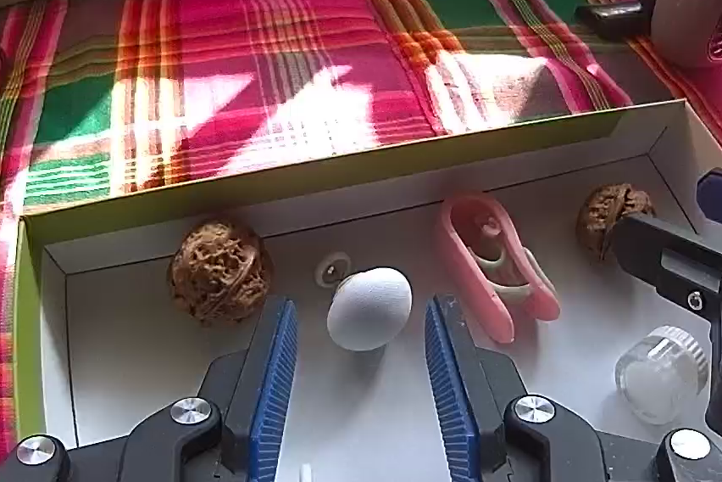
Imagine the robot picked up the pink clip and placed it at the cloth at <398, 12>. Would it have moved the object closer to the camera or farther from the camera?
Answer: farther
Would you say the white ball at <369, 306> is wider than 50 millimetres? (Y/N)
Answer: N
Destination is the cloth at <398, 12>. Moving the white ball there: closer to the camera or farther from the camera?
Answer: farther
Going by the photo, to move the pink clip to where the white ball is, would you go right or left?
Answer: left
